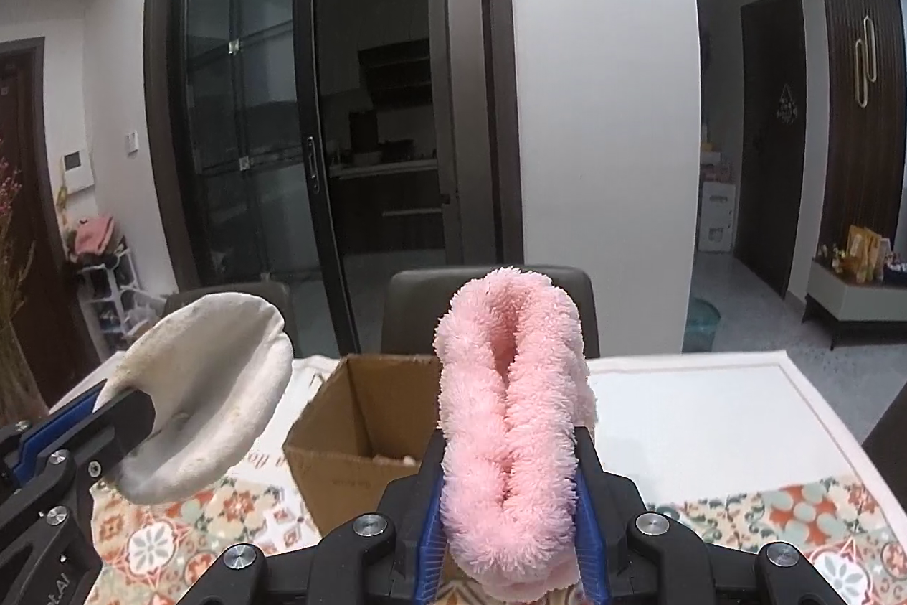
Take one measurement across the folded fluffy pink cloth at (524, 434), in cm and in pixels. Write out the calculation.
Real span ≈ 3.0 cm
Opposite edges: (446, 439), (573, 432)
Span in the image = √((573 - 446)² + (439 - 432)²) = 127 px
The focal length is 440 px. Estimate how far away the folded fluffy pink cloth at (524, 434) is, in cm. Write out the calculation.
Depth = focal length · real span / span in the image = 440 · 3.0 / 127 = 10.4 cm
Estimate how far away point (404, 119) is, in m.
3.309
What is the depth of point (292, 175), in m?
1.489
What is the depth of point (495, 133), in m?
1.303
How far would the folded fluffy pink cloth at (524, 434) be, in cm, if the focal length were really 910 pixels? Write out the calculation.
Depth = focal length · real span / span in the image = 910 · 3.0 / 127 = 21.5 cm
